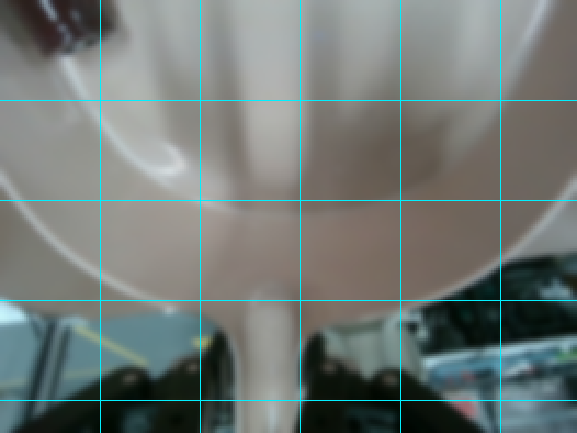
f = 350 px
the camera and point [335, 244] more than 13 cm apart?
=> yes
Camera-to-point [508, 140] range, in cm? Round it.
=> 14
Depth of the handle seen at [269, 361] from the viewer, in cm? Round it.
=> 12
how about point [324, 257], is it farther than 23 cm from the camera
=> no
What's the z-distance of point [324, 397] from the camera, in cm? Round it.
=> 9
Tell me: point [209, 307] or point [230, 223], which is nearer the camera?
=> point [209, 307]
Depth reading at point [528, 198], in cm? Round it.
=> 12
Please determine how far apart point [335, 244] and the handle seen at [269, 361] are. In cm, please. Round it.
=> 6
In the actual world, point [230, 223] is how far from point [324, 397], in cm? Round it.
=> 10
